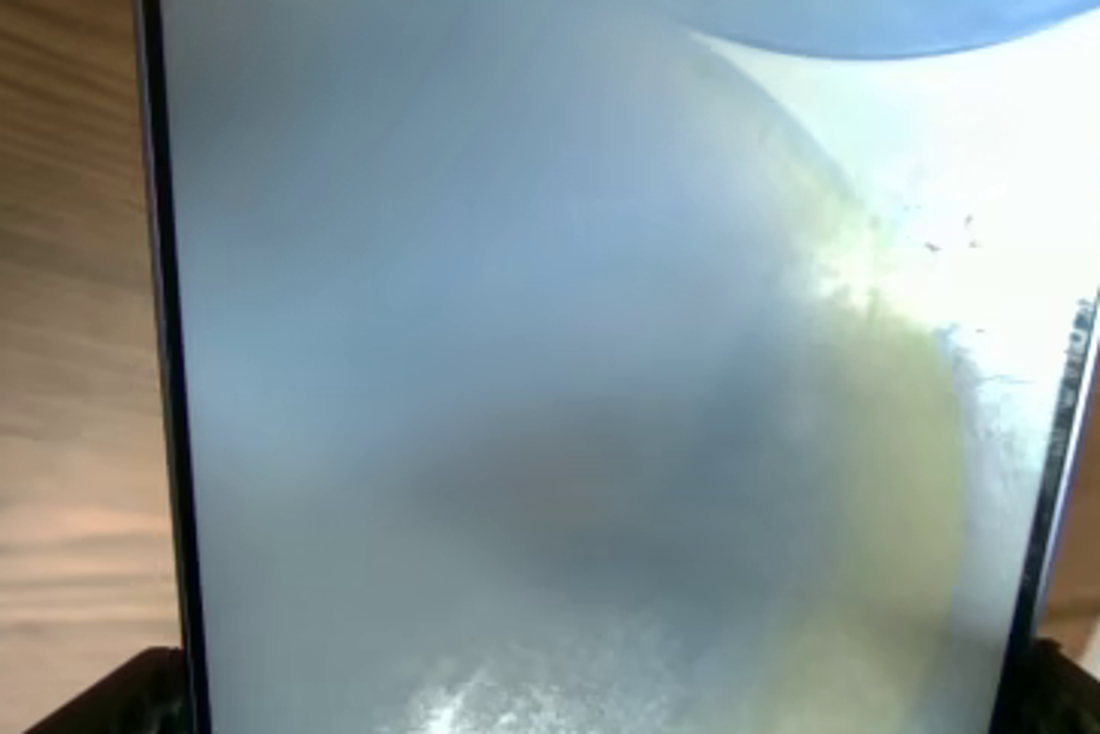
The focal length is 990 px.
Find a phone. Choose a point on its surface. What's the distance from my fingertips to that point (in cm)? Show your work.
Where the fingertips would meet: pixel (558, 705), depth ≈ 9.5 cm
Phone: pixel (654, 357), depth ≈ 7.6 cm
Ahead = object depth - fingertip depth = 7.6 - 9.5 = -1.9 cm
Right of the fingertips ≈ 0.8 cm
Down from the fingertips ≈ -3.4 cm
Distance = √(ahead² + right² + down²) = √((-1.9)² + 0.8² + (-3.4)²) = 4.0 cm
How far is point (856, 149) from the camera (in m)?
0.070
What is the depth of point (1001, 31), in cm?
6.7
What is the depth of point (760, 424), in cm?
7.7
